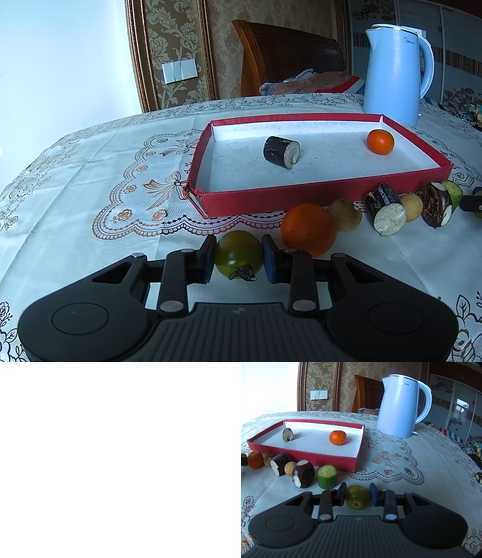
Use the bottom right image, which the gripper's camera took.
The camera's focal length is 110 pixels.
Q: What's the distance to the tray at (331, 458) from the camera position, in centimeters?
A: 18.2
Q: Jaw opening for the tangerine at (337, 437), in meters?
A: 0.042
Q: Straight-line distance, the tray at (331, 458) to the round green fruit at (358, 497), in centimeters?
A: 8.9
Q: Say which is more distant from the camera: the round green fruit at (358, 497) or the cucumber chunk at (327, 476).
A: cucumber chunk
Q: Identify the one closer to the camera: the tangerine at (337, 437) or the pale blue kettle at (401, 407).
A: tangerine
